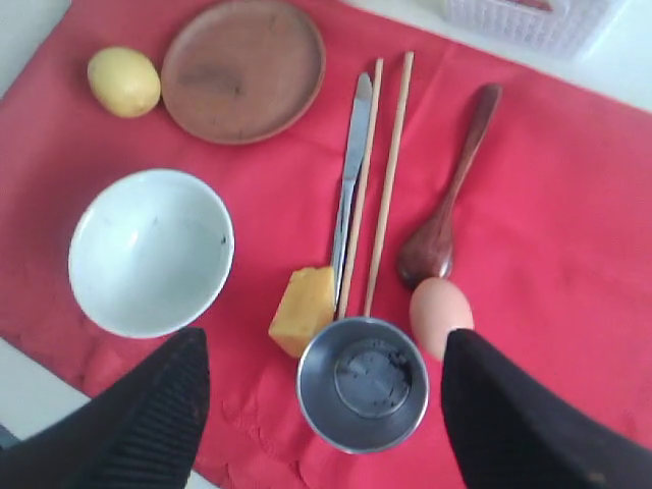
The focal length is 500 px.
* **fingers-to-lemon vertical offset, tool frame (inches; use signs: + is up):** 1.7
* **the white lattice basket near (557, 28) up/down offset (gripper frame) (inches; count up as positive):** 3.1
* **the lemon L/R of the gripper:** left
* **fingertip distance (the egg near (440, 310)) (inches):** 9.1
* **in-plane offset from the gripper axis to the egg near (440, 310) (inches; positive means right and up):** [3.1, -3.8]
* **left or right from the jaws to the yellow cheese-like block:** left
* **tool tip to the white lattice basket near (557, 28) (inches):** 14.1
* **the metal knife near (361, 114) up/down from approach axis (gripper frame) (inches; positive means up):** 0.5
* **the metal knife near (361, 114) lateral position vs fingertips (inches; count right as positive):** 1.3
